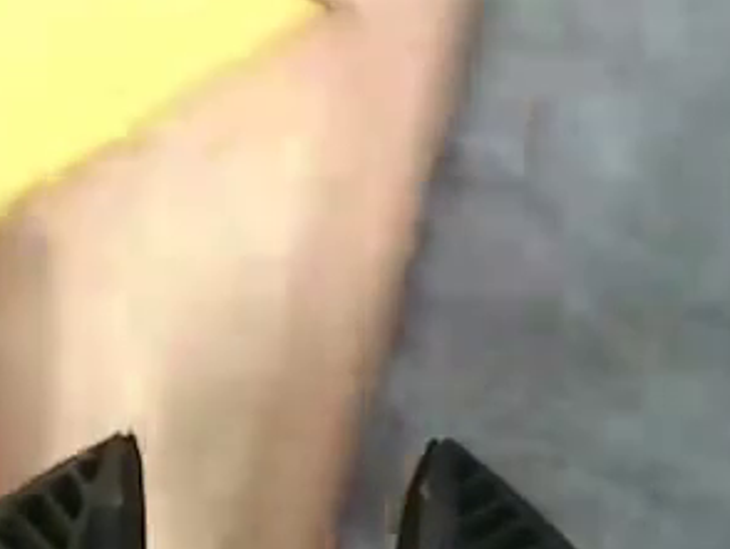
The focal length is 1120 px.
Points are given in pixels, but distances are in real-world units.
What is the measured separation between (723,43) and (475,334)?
1.62 inches

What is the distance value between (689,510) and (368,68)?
0.205ft

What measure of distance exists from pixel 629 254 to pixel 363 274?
3.1 centimetres

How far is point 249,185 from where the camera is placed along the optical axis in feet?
0.412

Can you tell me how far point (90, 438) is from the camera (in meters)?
0.129

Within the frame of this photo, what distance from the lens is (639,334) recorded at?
13.1 centimetres

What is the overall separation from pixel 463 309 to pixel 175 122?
0.039 m

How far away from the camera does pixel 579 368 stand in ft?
0.430

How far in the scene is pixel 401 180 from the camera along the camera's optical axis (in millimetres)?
119

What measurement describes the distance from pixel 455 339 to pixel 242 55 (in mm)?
41

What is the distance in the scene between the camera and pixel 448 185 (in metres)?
0.129

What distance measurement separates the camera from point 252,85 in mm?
123

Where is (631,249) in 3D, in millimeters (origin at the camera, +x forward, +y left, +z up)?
(130, -30, 3)

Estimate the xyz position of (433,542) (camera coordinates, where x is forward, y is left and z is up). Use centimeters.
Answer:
(10.8, -0.6, -2.6)

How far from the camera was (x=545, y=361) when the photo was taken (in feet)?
0.430

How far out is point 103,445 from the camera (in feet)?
0.374

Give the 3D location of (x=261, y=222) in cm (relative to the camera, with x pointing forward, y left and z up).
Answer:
(12.6, 1.2, 0.6)

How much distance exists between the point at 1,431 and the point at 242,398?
2.9 cm
